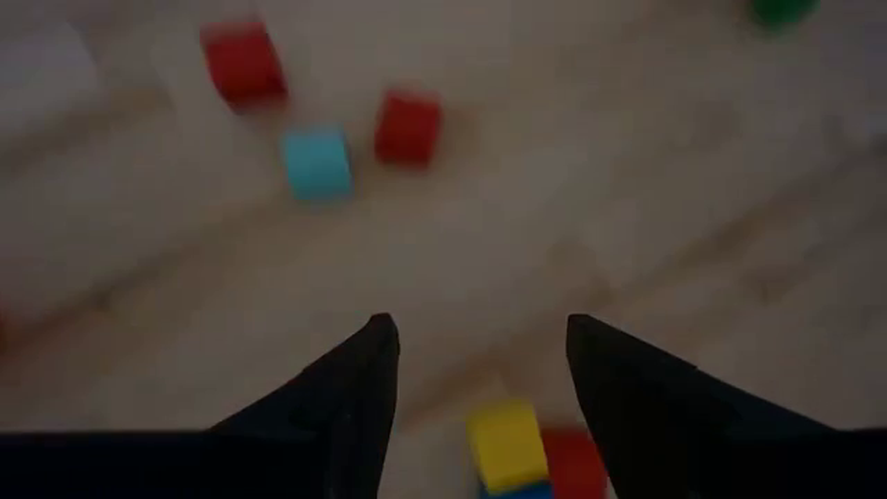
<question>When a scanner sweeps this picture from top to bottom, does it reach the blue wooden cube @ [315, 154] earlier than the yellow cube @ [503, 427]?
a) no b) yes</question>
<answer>b</answer>
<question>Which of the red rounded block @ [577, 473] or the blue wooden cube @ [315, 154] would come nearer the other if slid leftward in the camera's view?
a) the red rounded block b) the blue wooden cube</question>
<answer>a</answer>
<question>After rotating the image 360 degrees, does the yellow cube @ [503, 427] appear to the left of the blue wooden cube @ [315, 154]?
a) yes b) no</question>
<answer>b</answer>
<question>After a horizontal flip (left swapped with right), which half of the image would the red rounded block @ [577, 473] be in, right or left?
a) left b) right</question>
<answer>a</answer>
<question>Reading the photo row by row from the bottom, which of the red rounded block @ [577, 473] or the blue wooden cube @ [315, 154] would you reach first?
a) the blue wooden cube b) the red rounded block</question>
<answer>b</answer>
